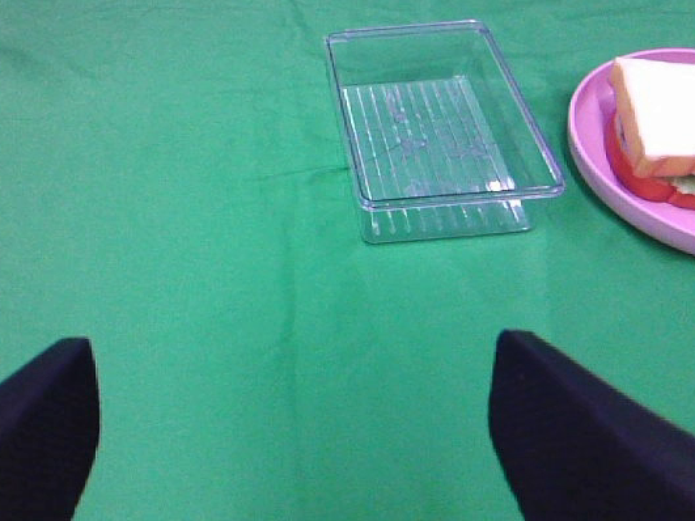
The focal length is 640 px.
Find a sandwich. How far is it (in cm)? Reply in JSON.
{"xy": [666, 121], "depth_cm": 44.6}
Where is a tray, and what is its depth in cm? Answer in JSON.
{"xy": [440, 128], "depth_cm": 52.2}
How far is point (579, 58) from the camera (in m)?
0.579
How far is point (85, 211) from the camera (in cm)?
47.0
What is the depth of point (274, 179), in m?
0.488
